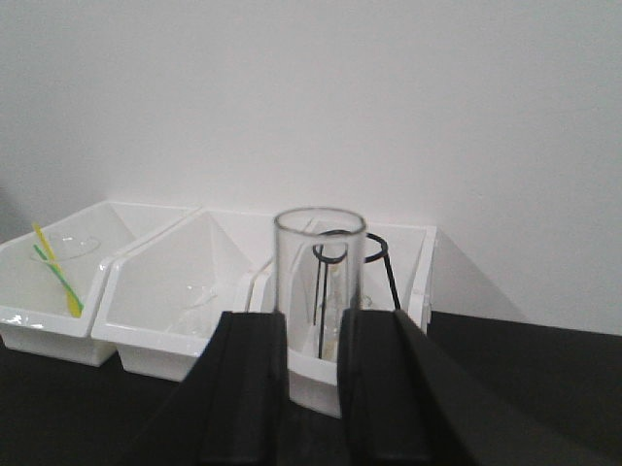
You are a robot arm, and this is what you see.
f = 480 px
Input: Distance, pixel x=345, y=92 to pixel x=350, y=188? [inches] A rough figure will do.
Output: Estimated: 5 inches.
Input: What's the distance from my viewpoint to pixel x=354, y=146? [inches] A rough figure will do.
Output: I'd say 23 inches.
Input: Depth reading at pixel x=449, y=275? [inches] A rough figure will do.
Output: Looks like 24 inches.
